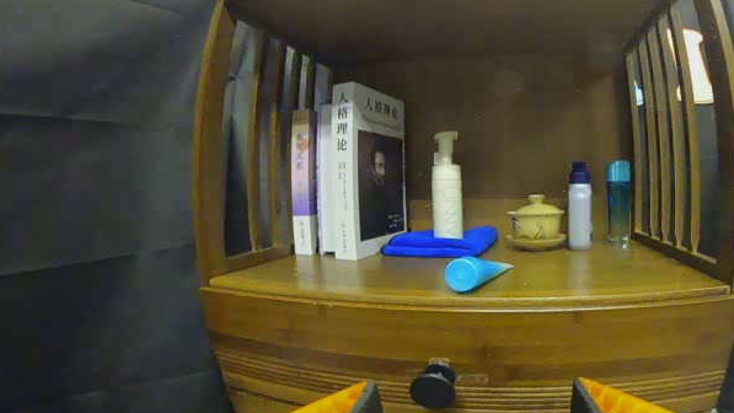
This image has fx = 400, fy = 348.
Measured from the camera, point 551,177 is 60.5cm away.
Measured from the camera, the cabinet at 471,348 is 30.3cm away.
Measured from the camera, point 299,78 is 62.5cm away.
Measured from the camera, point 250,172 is 52.4cm away.
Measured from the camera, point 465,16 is 48.2cm away.
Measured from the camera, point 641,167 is 51.7cm away.
